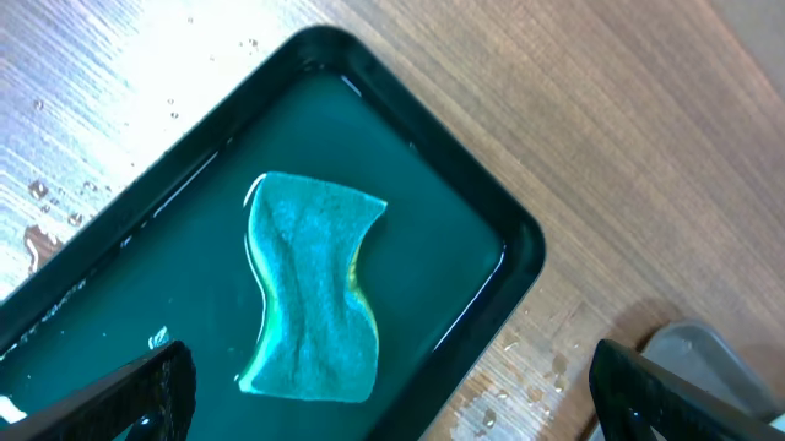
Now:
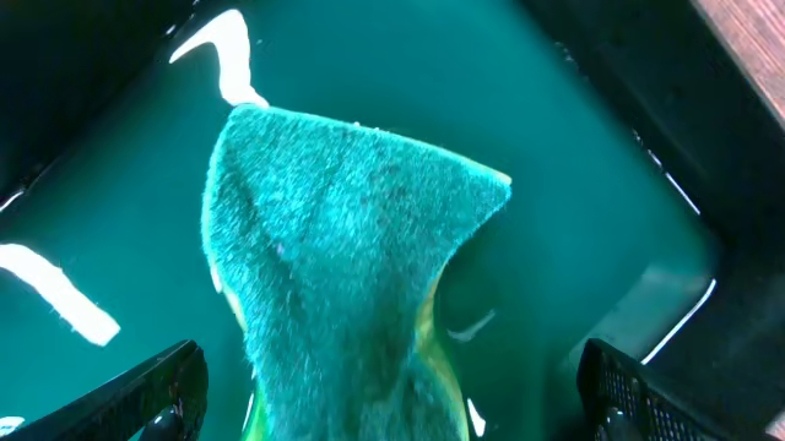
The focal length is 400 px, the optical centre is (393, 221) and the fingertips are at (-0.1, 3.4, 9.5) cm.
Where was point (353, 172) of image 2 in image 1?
[317, 199]
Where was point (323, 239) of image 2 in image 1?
[303, 228]
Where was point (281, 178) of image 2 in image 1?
[285, 203]
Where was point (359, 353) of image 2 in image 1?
[321, 278]
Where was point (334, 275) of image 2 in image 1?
[308, 244]
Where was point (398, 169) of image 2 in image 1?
[335, 198]
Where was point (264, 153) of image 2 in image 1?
[278, 193]
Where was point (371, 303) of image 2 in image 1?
[325, 256]
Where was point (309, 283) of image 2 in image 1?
[297, 250]
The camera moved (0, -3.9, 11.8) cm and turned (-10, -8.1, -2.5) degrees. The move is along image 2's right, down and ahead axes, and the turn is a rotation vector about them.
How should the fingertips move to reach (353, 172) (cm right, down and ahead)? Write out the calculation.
Match in image 1: (317, 199)
Lens distortion: small
With the camera's turn undone = (317, 199) rotated by (10, 8.1, 2.5) degrees = (376, 126)
Disparity in y = 126 - 172 = -46 px
Pixels from centre = 126 - 221 = -95 px
Depth = (focal length * move down - pixels from centre * move ahead) / disparity = (400 * (-3.9) - (-95) * 11.8) / (-46) = (-1560 - (-1121)) / (-46) = -439 / (-46) = 9.5 cm
Right of the camera = (x - centre x) * depth / focal length = (353 - 393) * 9.5 / 400 = -0.9 cm
Down from the camera = (y - centre y) * depth / focal length = (172 - 221) * 9.5 / 400 = -1.2 cm
From the fingertips = (right, down, depth) - fingertips = (-0.9, -1.2, 9.5) - (-0.1, 3.4, 9.5) = (-0.8, -4.6, 0.0) cm
Between the fingers? no
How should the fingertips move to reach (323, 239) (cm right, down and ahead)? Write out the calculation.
Match in image 1: (303, 228)
Lens distortion: small
With the camera's turn undone = (303, 228) rotated by (10, 8.1, 2.5) degrees = (362, 155)
Disparity in y = 155 - 239 = -84 px
Pixels from centre = 155 - 221 = -66 px
Depth = (focal length * move down - pixels from centre * move ahead) / disparity = (400 * (-3.9) - (-66) * 11.8) / (-84) = (-1560 - (-778.8)) / (-84) = -781.2 / (-84) = 9.3 cm
Right of the camera = (x - centre x) * depth / focal length = (323 - 393) * 9.3 / 400 = -1.6 cm
Down from the camera = (y - centre y) * depth / focal length = (239 - 221) * 9.3 / 400 = 0.4 cm
From the fingertips = (right, down, depth) - fingertips = (-1.6, 0.4, 9.3) - (-0.1, 3.4, 9.5) = (-1.5, -3.0, -0.2) cm
Between the fingers? no
